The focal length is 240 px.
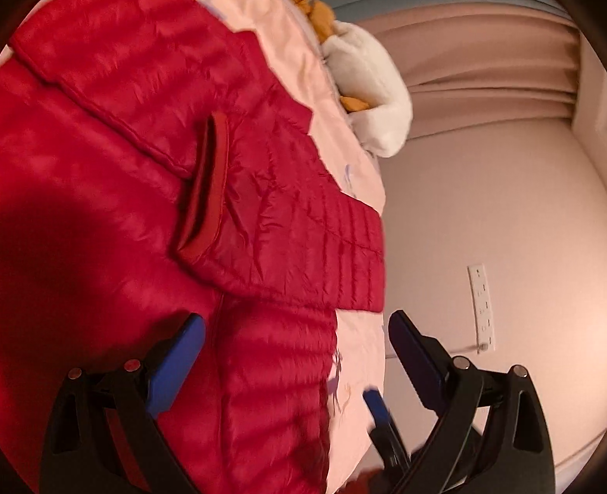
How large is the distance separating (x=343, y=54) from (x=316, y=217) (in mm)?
566

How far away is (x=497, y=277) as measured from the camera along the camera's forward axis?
2.769 ft

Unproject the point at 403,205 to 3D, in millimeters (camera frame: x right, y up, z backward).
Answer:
(558, 233, -1236)

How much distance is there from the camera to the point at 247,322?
15.6 centimetres

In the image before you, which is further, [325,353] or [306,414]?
[325,353]

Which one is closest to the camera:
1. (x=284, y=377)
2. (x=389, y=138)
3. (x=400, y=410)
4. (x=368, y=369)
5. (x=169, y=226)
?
(x=169, y=226)

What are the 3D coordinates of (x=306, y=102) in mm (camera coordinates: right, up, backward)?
(8, 306, -441)

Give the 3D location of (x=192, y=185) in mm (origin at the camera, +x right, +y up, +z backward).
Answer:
(-64, 35, -125)

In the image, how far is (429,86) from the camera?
97.4cm

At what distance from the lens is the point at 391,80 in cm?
54.4

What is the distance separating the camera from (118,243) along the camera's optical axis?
8.4 cm

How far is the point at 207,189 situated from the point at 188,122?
1.81 inches

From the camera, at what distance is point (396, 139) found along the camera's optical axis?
0.690m

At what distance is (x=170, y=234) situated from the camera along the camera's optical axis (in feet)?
0.368

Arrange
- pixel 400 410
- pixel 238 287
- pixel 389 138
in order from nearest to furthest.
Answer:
pixel 238 287 < pixel 389 138 < pixel 400 410

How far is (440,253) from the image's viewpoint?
1037 mm

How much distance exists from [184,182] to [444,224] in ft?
4.084

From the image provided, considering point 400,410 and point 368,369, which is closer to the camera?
point 368,369

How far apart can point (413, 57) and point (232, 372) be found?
1.424 m

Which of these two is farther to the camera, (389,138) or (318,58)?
(389,138)

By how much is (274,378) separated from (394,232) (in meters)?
1.171

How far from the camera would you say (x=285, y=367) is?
0.585 ft

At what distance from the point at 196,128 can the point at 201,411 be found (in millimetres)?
162
